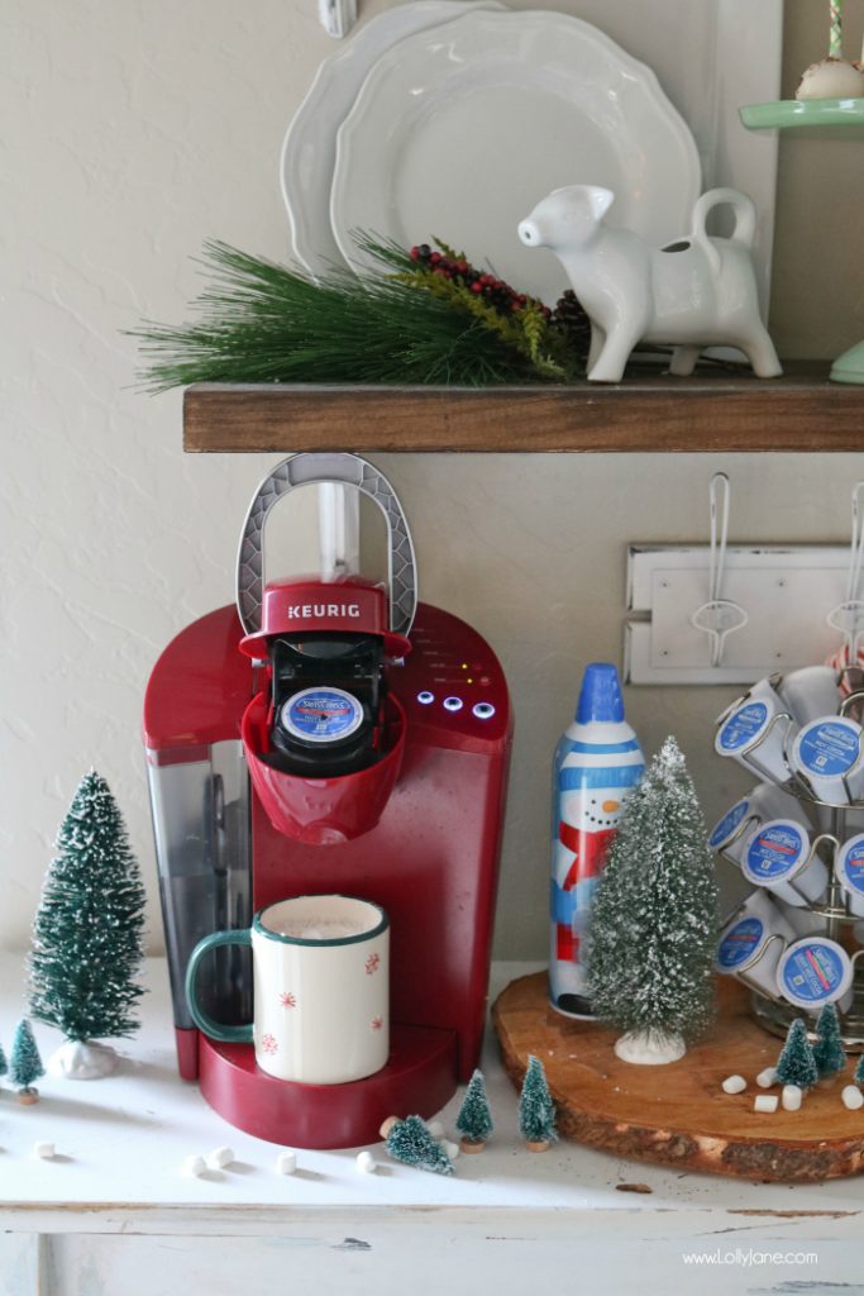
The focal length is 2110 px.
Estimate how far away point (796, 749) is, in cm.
142.2
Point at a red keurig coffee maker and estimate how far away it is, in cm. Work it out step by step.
Position in the image: (330, 811)
Edge pixels: (320, 460), (340, 1143)
Size in the image = √((340 − 320)² + (1143 − 460)²) = 683 px
Actual size ≈ 45.0 cm
Distance = focal length × actual size / size in the image = 2110 × 45.0 / 683 = 139.0 cm
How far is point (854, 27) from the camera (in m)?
1.49
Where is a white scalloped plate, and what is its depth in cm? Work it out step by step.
Position in the image: (506, 141)
Edge pixels: (338, 153), (688, 129)
Size in the image = √((688 − 338)² + (153 − 129)²) = 351 px
Actual size ≈ 24.4 cm
Distance = focal length × actual size / size in the image = 2110 × 24.4 / 351 = 146.7 cm
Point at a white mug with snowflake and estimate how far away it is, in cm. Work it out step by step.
Position in the image: (311, 989)
Edge pixels: (309, 896), (314, 1082)
Size in the image = √((314 − 309)² + (1082 − 896)²) = 186 px
Actual size ≈ 11.9 cm
Distance = focal length × actual size / size in the image = 2110 × 11.9 / 186 = 135.0 cm
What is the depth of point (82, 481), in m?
1.55
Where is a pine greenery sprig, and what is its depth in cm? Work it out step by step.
Position in the image: (339, 332)
Edge pixels: (133, 332), (564, 352)
Size in the image = √((564 − 133)² + (352 − 332)²) = 431 px
Actual size ≈ 27.7 cm
Distance = focal length × actual size / size in the image = 2110 × 27.7 / 431 = 135.6 cm
